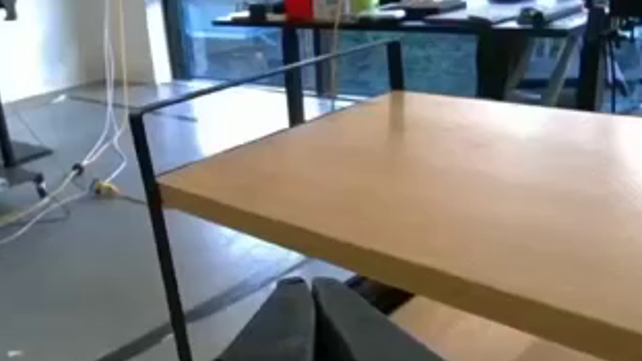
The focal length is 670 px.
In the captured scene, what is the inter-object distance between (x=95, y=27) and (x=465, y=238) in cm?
510.0

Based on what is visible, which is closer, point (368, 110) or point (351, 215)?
point (351, 215)

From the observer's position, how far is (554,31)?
2.06 metres

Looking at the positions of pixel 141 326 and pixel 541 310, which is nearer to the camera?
pixel 541 310

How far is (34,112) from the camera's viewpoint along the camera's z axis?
14.859ft

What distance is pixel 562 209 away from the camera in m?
0.25

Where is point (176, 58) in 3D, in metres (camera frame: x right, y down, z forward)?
(-1.097, -0.916, 4.979)

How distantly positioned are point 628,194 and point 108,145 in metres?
3.80

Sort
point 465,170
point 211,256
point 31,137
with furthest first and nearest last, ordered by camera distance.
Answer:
point 31,137, point 211,256, point 465,170

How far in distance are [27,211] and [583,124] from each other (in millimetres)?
2937

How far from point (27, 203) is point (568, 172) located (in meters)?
3.09

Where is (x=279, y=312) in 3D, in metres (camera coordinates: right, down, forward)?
(-0.006, 0.018, 0.089)

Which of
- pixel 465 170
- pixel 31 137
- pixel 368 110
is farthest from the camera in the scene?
pixel 31 137

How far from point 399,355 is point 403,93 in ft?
1.23

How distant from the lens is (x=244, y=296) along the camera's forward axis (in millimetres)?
2168

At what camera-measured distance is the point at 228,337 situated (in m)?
1.94

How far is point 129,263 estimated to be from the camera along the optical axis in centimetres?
242.0

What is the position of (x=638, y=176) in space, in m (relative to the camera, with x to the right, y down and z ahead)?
(0.124, -0.001, 0.276)

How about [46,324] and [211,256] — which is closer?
[46,324]

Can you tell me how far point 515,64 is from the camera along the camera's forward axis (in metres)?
2.97

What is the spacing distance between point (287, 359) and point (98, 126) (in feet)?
13.91

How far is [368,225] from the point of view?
9.64 inches

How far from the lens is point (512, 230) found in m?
0.23
